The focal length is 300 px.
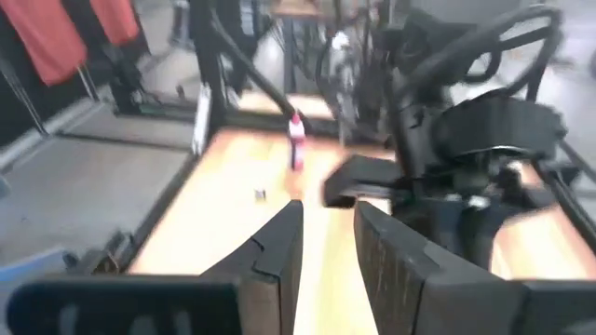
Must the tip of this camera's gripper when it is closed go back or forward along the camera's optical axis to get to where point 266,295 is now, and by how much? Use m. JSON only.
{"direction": "back", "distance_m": 0.059}

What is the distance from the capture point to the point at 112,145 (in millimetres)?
2198

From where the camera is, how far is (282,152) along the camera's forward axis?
26.81 inches

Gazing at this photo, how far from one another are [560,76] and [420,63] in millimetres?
4296

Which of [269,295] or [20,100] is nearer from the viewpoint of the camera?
[269,295]

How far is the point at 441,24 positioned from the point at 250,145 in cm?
54.6

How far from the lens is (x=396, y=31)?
0.243 meters

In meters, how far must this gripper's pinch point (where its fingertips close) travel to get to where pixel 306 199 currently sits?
0.460

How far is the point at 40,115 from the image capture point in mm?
2252

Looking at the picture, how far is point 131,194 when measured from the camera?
1822 millimetres

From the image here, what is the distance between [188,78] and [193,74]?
8.5 cm

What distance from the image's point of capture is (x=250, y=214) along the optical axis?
1.754 feet

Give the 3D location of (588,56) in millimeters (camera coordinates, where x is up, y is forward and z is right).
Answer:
(1250, 3402, 3309)

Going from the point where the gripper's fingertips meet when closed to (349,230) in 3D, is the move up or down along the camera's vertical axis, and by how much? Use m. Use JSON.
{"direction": "down", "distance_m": 0.090}

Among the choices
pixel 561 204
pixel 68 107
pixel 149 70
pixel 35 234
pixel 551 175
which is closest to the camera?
pixel 561 204

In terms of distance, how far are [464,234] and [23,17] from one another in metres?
2.666

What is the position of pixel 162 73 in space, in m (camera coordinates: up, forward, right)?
(0.957, 3.075, -1.379)

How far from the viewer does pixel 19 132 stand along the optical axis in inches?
83.76

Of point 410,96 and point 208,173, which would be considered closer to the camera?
point 410,96

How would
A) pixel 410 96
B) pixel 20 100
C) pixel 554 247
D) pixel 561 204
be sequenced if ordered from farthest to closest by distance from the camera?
pixel 20 100, pixel 561 204, pixel 554 247, pixel 410 96

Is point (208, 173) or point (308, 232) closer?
point (308, 232)

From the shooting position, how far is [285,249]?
0.069 metres

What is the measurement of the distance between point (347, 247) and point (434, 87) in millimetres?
319

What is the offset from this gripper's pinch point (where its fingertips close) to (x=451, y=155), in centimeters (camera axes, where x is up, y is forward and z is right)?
(2.6, 10.0, 9.7)

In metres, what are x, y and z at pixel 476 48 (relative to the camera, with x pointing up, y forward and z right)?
(0.078, 0.198, 0.119)

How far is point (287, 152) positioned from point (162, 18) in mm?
3906

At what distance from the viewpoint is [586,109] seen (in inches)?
107.41
